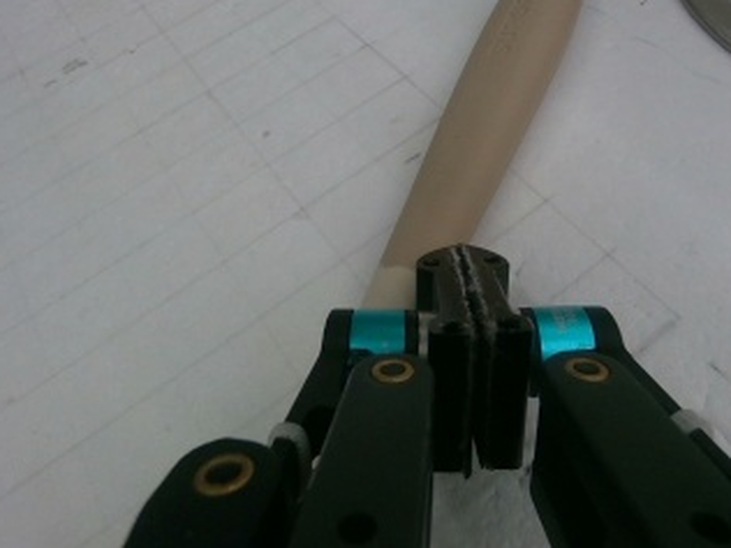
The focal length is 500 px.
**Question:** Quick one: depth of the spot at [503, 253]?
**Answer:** 12 centimeters.

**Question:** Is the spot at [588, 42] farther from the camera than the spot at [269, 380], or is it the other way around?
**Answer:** The spot at [588, 42].

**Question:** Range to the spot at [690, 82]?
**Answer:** 13 centimeters.

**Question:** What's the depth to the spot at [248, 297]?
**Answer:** 12 centimeters.

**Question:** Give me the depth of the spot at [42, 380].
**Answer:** 12 centimeters.

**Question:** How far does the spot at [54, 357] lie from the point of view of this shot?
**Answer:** 13 centimeters.

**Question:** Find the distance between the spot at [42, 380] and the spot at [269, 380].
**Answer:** 6 centimeters.

